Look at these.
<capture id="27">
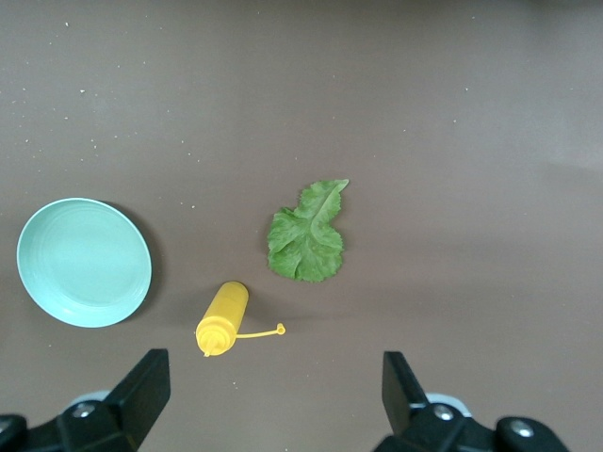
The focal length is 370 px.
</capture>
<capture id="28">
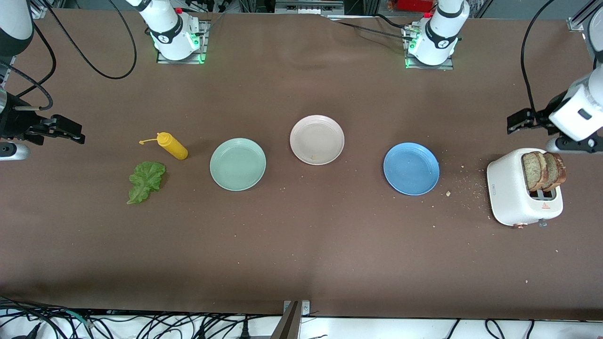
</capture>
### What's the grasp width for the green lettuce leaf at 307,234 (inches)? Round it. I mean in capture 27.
Approx. 4 inches.

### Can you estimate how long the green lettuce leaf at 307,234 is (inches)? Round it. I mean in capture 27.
Approx. 6 inches.

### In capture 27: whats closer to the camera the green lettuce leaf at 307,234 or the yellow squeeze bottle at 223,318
The yellow squeeze bottle.

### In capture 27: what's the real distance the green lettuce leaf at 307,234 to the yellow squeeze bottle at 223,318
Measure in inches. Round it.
Approx. 7 inches.

